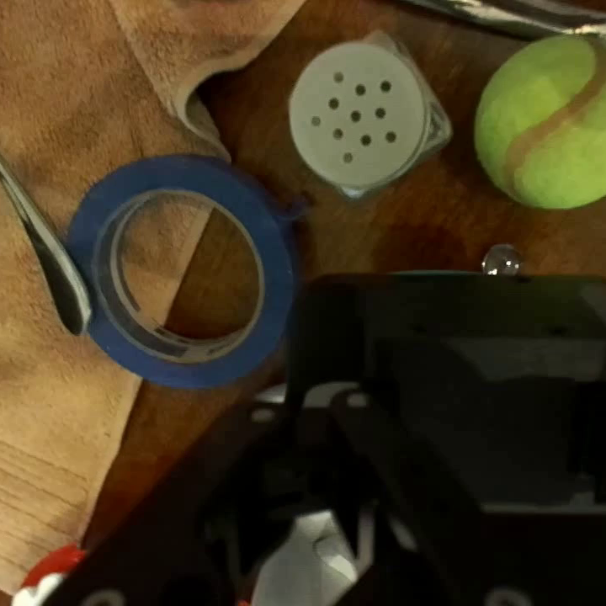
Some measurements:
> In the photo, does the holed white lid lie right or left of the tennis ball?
left
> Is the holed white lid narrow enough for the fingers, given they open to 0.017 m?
no
